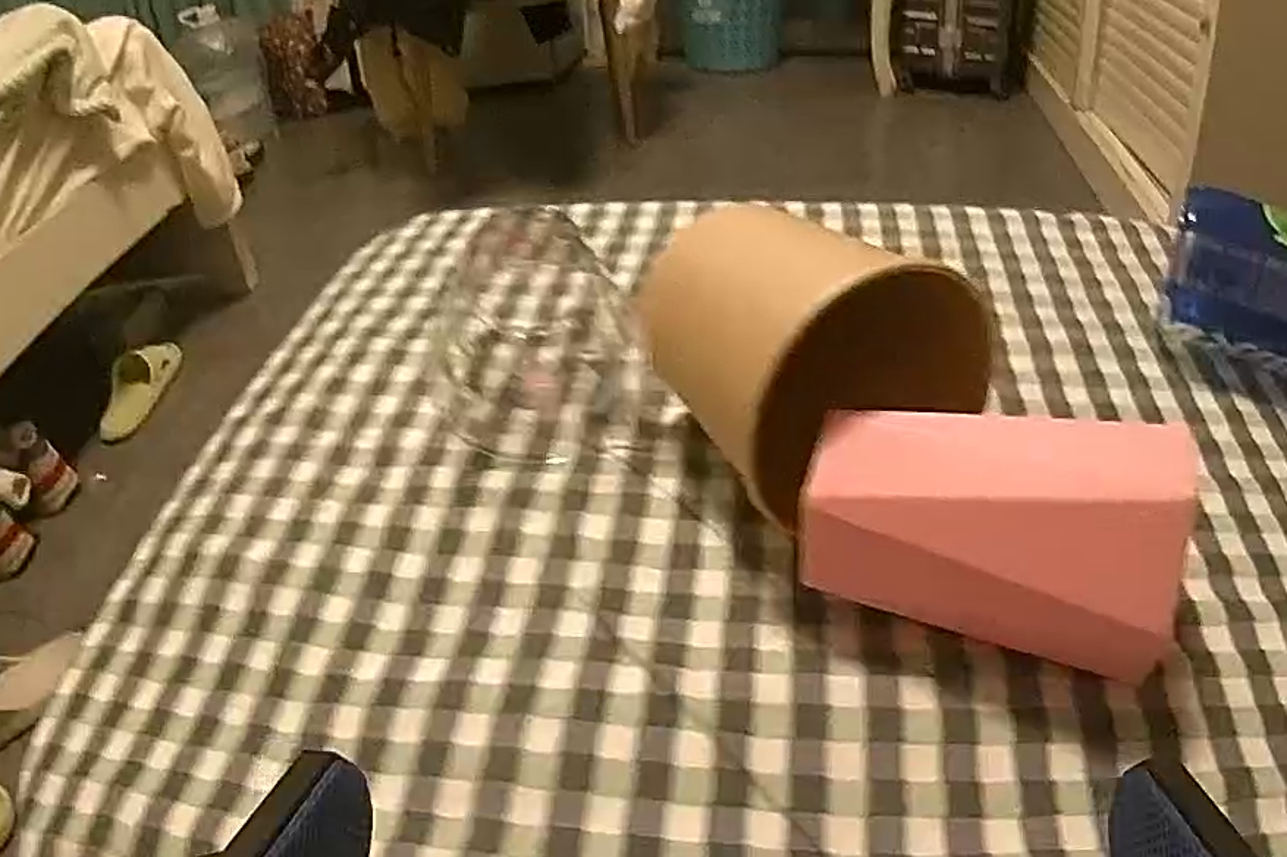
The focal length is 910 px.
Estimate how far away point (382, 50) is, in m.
1.74
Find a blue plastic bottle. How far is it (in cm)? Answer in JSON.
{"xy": [1271, 285], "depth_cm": 30.5}
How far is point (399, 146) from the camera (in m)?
2.09
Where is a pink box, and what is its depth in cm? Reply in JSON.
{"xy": [1019, 530], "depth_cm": 20.8}
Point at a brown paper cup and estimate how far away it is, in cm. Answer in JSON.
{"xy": [774, 319], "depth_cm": 23.4}
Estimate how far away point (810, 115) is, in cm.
208.2
